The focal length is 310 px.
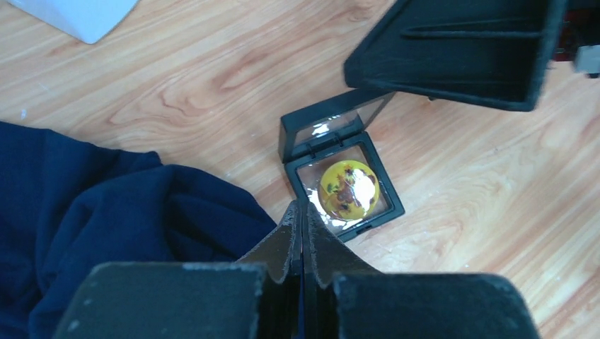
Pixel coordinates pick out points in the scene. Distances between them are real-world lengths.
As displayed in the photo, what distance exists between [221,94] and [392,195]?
150 mm

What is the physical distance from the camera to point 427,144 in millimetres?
249

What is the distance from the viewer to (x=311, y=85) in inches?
9.69

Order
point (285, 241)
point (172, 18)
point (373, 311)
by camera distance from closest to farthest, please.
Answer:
1. point (373, 311)
2. point (285, 241)
3. point (172, 18)

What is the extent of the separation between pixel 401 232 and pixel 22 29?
321mm

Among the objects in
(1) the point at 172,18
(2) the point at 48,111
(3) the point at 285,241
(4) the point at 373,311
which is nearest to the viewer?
(4) the point at 373,311

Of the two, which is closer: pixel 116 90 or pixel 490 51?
pixel 490 51

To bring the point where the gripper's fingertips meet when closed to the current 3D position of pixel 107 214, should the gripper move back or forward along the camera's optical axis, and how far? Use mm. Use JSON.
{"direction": "back", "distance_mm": 21}

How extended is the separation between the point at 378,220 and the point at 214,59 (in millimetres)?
177

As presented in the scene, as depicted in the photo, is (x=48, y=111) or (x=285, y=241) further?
(x=48, y=111)

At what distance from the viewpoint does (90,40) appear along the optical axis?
225mm

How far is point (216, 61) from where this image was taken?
240mm

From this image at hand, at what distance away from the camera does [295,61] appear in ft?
0.815

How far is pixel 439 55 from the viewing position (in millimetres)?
116

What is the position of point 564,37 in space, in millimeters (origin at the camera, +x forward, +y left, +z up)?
(116, -99, 52)

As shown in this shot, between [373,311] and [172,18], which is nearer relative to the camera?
[373,311]

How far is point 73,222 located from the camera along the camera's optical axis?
0.152 metres

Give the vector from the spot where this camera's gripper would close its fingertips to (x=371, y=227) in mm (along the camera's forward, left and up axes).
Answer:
(72, -49, -23)

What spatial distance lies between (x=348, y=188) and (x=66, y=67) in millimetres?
225

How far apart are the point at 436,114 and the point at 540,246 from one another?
136 millimetres

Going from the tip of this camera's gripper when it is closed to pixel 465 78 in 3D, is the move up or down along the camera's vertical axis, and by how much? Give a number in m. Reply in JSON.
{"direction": "up", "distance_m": 0.053}

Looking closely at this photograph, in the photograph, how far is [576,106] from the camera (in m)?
0.275

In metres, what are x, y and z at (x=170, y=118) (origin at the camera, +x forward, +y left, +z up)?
(0.227, 0.100, 0.040)

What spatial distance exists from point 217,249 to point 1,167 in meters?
0.155

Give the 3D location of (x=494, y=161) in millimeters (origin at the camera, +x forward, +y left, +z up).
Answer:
(254, -159, 9)

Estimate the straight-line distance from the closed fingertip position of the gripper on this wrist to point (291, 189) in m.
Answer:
0.079

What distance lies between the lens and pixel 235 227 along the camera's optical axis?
18.1 centimetres
